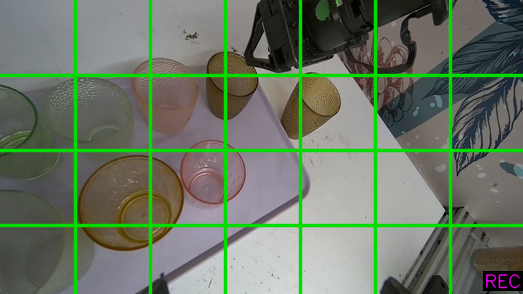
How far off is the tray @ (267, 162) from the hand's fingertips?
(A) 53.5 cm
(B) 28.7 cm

B

